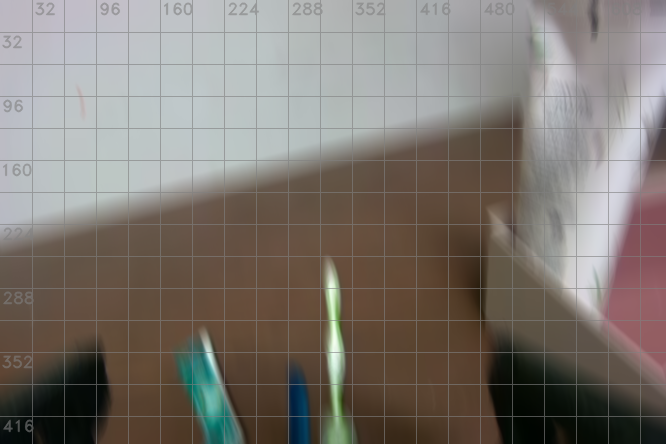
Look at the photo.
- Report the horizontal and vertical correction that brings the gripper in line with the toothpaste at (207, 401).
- 2.2 inches left; 6.3 inches down
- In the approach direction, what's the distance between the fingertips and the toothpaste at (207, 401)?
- 4.9 inches
